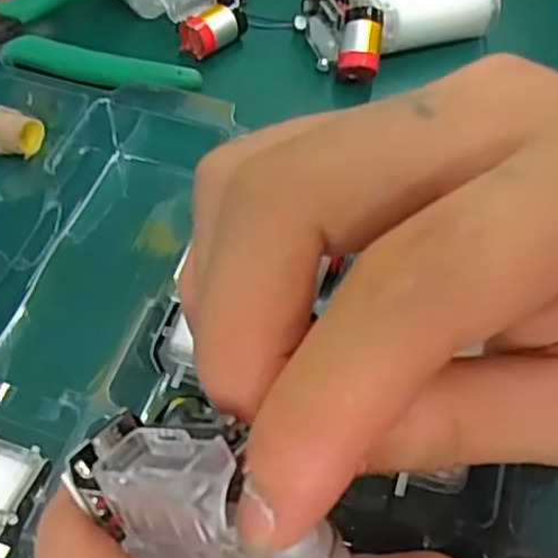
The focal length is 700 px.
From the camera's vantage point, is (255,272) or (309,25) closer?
(255,272)

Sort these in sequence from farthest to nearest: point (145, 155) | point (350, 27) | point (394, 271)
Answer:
point (350, 27)
point (145, 155)
point (394, 271)

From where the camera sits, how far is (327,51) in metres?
0.32

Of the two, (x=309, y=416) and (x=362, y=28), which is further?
(x=362, y=28)

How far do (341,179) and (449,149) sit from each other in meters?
0.02

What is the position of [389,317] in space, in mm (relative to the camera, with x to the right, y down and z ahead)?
(15, 5, 94)

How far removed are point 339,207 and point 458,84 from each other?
0.03 metres

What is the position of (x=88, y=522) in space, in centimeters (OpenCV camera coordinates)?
(-3.2, 4.0, 11.2)

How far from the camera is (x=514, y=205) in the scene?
99 millimetres

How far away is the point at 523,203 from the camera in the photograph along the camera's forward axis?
99 mm

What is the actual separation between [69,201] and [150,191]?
1.27 inches

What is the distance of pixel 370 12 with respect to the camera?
0.988 feet

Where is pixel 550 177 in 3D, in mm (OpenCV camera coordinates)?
(38, -14, 103)

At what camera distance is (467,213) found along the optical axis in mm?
98

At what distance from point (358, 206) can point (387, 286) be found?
0.82 inches

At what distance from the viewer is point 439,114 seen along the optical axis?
0.12m

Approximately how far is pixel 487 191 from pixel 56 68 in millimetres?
255

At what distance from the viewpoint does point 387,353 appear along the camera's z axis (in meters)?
0.09

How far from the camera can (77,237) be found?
279 mm

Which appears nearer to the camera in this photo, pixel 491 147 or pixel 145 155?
pixel 491 147

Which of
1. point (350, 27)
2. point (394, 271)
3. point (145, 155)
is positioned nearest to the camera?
point (394, 271)

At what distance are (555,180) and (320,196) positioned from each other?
0.109ft

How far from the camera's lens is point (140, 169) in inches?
11.01
